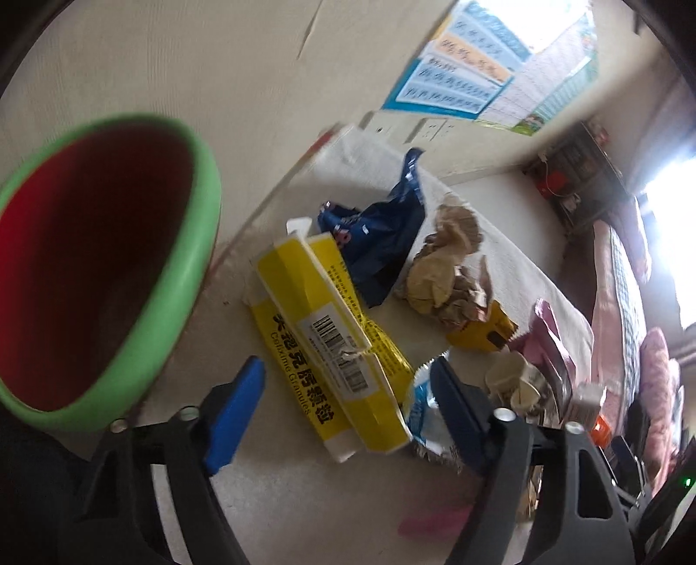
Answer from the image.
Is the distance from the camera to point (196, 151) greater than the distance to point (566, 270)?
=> no
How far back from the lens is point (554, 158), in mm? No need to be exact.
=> 1451
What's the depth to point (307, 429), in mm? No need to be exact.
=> 137
